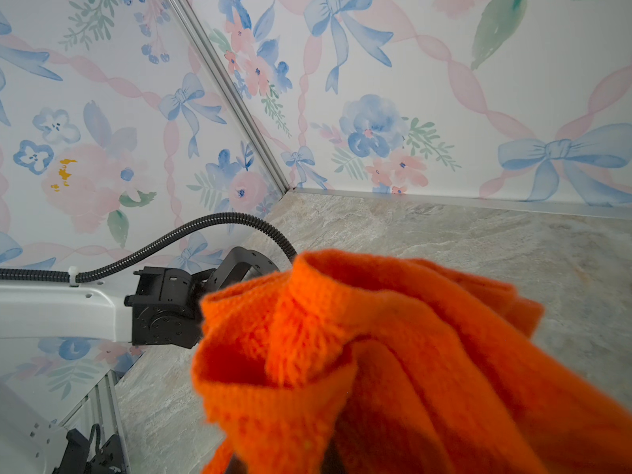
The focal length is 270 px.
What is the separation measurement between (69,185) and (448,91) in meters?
0.768

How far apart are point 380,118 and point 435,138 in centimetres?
11.2

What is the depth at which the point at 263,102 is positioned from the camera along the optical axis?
0.728 meters

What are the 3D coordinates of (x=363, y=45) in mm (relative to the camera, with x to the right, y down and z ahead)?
(81, -316, 479)

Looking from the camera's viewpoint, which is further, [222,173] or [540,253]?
[222,173]

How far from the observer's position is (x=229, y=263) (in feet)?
1.038

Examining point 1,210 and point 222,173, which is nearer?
point 1,210

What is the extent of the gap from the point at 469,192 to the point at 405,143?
152 mm

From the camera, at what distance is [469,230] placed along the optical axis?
0.490 meters

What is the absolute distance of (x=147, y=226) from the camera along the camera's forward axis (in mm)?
657

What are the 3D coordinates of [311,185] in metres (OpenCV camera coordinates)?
(-0.022, -0.154, 0.857)

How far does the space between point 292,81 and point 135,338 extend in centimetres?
58.3

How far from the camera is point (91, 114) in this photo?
542 millimetres

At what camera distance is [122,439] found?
48.6 centimetres

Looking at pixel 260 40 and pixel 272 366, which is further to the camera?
pixel 260 40

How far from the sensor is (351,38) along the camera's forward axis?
48.4 cm

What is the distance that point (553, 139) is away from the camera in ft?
1.398
